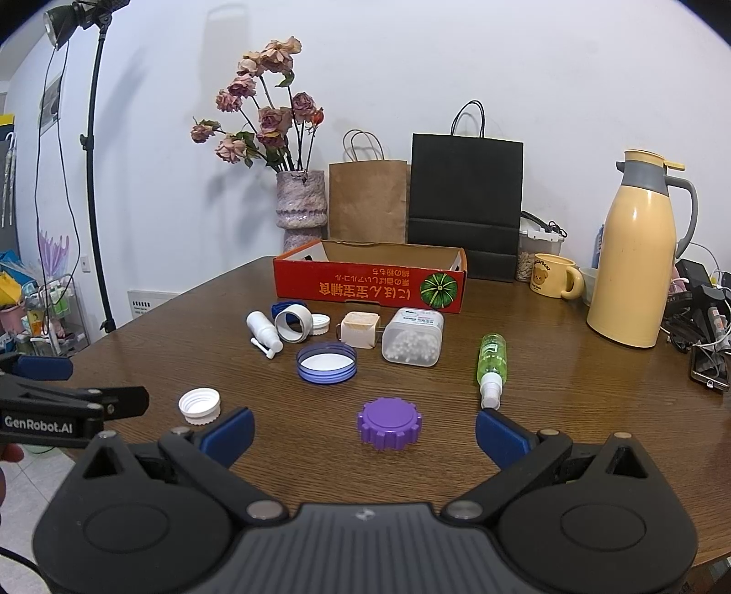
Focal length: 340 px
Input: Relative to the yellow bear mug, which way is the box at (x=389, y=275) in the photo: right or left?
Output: left
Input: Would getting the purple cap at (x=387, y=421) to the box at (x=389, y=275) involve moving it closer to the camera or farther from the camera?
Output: farther
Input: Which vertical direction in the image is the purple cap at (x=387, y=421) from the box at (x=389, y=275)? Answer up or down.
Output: down
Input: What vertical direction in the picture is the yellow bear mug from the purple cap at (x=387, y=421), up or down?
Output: up
